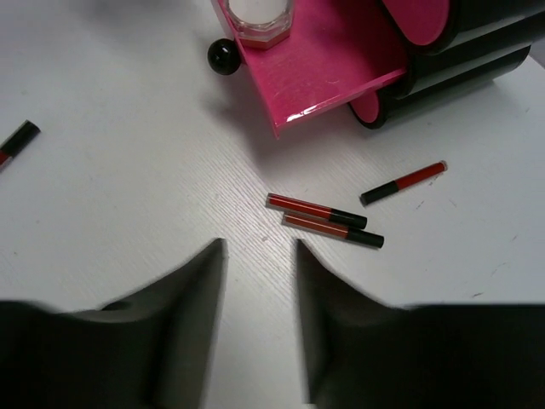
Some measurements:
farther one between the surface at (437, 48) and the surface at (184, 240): surface at (184, 240)
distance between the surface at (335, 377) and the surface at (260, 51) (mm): 311
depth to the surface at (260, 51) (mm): 314
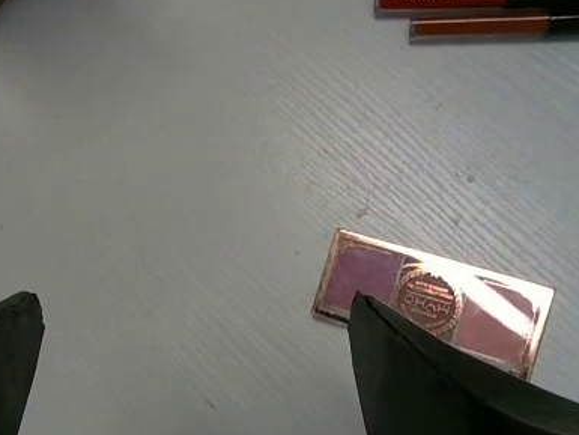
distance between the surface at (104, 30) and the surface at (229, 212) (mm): 146
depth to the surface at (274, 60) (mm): 339
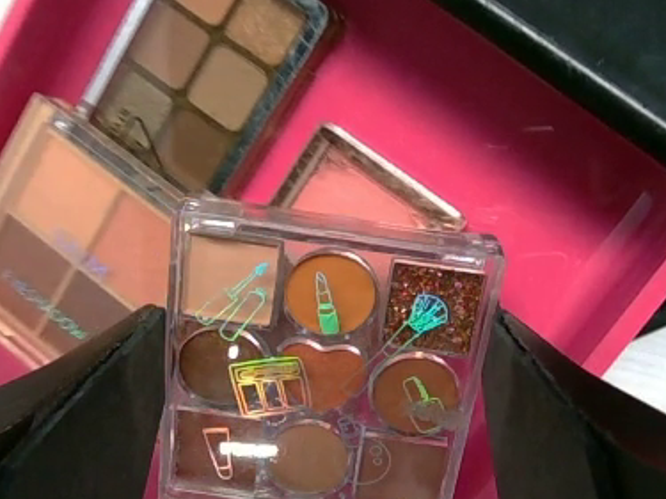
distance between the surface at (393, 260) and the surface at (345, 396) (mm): 30
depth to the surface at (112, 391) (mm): 110
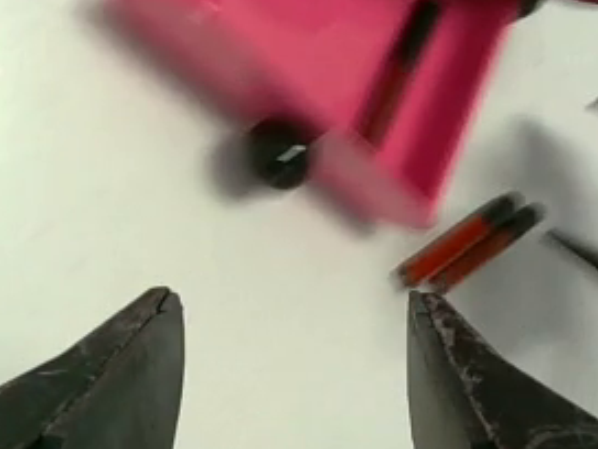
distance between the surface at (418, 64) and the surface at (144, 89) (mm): 149
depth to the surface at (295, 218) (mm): 384
